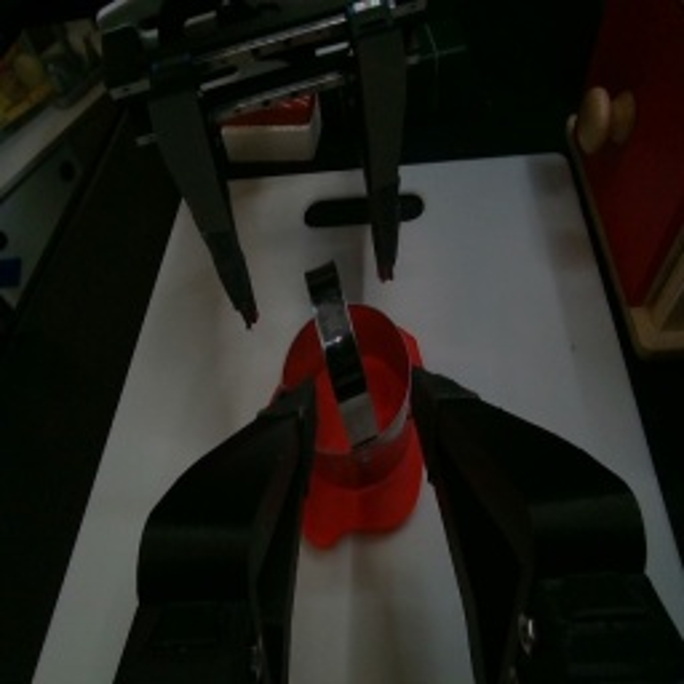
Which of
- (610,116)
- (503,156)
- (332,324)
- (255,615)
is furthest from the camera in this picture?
(503,156)

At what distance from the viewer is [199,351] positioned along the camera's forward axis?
0.25 metres

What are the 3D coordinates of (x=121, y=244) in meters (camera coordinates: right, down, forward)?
(-0.162, -0.054, 0.307)

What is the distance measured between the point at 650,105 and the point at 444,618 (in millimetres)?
204

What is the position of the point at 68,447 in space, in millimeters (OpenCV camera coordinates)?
(-154, 45, 233)

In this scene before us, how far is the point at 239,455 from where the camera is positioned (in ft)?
0.30

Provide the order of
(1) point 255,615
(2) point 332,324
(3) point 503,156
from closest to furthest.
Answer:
(1) point 255,615 < (2) point 332,324 < (3) point 503,156

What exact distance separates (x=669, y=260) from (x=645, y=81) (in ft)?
0.22

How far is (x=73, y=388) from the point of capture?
9.93 inches

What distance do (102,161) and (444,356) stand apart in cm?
31.9

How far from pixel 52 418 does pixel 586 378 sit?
0.30 m

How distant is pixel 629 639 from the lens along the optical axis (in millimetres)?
64

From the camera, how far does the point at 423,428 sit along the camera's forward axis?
0.13m

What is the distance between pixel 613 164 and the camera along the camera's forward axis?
0.23 meters

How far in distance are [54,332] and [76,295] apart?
0.081 feet

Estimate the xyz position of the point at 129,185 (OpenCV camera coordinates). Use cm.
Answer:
(-17.3, -9.6, 33.9)

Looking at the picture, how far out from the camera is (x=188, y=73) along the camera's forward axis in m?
0.17

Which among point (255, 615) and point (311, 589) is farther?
point (311, 589)

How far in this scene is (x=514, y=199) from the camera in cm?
27.5

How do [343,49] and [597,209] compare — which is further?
[597,209]

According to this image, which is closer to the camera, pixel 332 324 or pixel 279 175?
pixel 332 324

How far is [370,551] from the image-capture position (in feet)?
0.61

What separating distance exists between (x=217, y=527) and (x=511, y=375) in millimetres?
183
